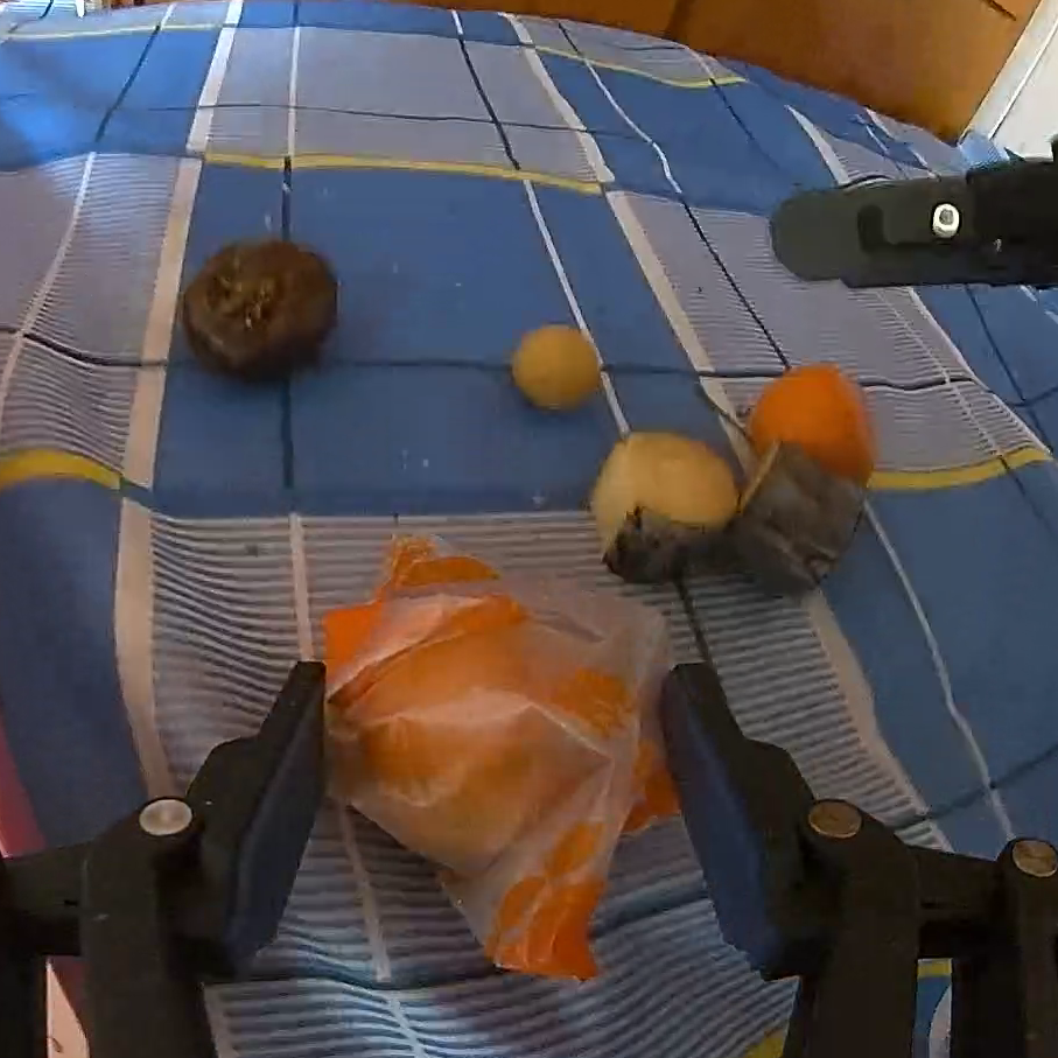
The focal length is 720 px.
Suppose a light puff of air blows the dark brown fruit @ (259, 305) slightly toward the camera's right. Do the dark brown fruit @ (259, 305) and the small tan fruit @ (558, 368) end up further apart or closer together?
Closer together.
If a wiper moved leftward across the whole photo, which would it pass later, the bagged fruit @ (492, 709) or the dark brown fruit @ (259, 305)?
The dark brown fruit.
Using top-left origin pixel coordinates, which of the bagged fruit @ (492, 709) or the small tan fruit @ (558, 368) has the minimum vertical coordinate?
The small tan fruit.
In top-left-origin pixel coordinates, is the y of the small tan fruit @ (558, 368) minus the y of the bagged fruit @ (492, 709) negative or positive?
Negative.
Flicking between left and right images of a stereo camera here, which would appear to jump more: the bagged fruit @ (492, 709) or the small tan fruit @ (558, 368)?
The bagged fruit.
